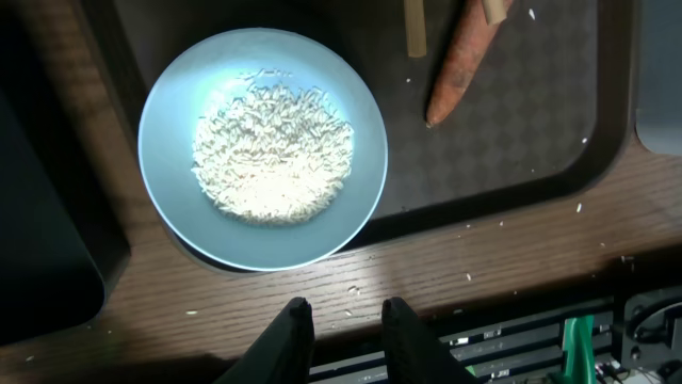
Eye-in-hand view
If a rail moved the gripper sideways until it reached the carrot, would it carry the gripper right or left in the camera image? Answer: right
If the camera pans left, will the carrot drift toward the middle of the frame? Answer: no
